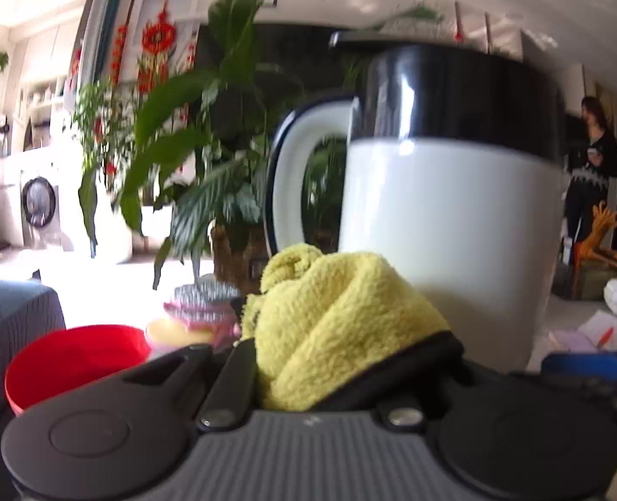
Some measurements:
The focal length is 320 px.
the spot at pixel [57, 229] distance from lens:
240.8 cm
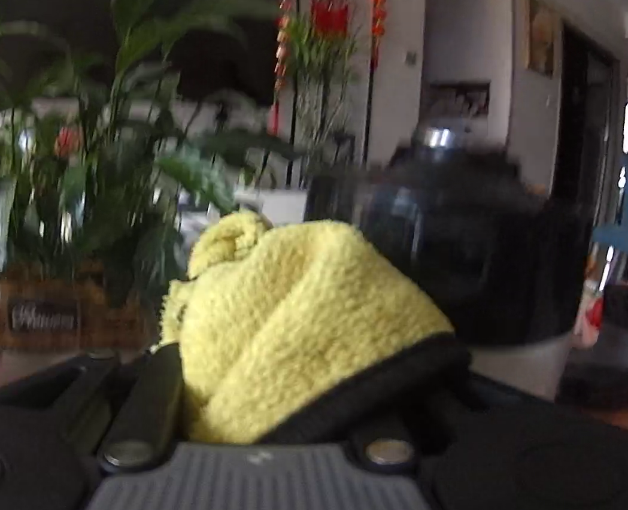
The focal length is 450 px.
the spot at pixel [149, 38] distance from lens:
38.8 cm
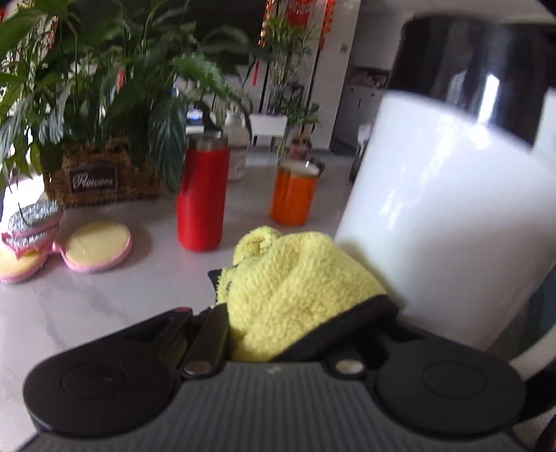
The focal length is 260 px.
the spot at pixel [249, 308] distance from lens:
8.5 cm
